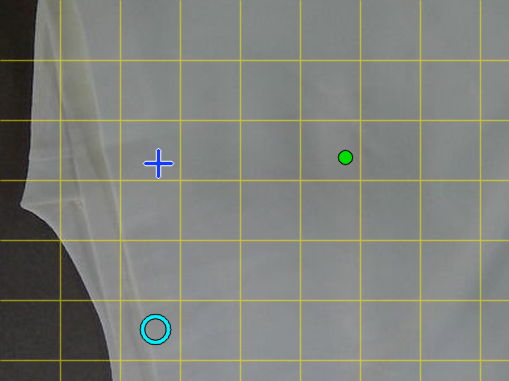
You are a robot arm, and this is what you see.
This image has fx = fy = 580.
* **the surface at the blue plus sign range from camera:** 28.2 centimeters.
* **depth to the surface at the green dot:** 30.8 centimeters.
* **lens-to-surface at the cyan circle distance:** 31.1 centimeters.
